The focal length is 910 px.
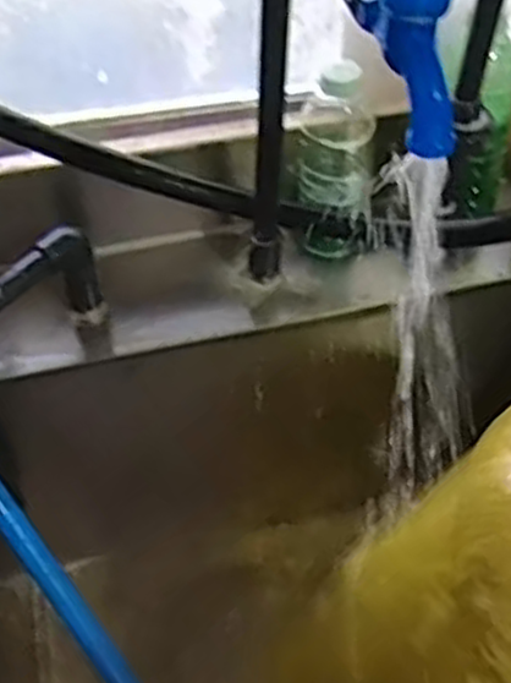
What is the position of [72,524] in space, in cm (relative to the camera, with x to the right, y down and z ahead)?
(-19.4, 19.4, 98.3)

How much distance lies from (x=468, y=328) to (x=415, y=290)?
415 mm

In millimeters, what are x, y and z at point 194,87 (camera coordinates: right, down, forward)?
(-57, -241, 857)

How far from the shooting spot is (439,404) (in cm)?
47.2

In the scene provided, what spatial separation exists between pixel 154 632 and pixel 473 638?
54.9 centimetres

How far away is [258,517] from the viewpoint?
1046 mm

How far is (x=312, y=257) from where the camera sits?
0.774 m

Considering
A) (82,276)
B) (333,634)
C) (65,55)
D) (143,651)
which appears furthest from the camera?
(143,651)

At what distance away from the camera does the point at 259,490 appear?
3.432 feet

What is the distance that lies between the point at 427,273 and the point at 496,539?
140mm

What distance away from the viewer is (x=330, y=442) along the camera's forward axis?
1037 millimetres

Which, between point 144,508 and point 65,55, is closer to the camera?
point 65,55

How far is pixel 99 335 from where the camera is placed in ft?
2.625

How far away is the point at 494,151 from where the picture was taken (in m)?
0.742

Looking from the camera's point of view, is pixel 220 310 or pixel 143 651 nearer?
pixel 220 310

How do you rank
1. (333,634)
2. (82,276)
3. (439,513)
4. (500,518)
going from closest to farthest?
(500,518), (439,513), (333,634), (82,276)

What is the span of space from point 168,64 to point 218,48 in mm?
49

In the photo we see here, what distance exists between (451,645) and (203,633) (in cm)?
50.5

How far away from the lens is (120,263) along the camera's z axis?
828mm

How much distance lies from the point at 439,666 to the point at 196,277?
424mm

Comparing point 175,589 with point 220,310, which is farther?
point 175,589

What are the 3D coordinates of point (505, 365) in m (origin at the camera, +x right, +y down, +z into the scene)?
(0.233, 0.022, 0.835)

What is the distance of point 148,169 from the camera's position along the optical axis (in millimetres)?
713
